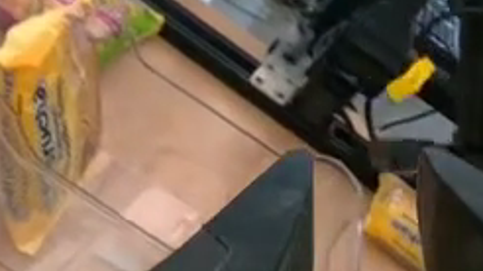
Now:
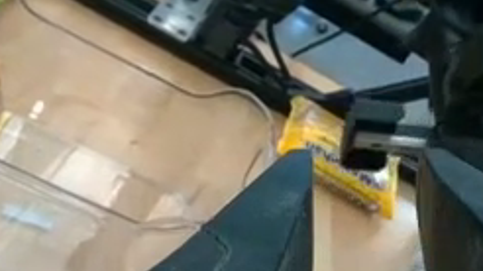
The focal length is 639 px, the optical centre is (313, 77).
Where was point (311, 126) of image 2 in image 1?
[396, 203]
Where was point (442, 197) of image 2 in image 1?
on the gripper
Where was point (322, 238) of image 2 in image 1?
out of view
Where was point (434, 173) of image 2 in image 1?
on the gripper
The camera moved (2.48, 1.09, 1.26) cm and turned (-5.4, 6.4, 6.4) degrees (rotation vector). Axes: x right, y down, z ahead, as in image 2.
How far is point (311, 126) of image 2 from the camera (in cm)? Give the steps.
In image 1: (396, 203)
Lens distortion: small
Corrected for the turn = (396, 203) rotated by (5.4, -6.4, -6.4) degrees = (334, 135)
Disparity in x = 334 − 311 = 23 px
Pixels from centre = 334 − 313 = 21 px
Depth = (focal length × move right − pixels from centre × move ahead) / disparity = (639 × 2.48 − 21 × 1.26) / 23 = (1584.72 − 26.46) / 23 = 1558.26 / 23 = 67.8 cm
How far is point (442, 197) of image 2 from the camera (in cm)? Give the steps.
In image 1: it moves with the camera, so can't triangulate
Estimated depth ≈ 9.0 cm
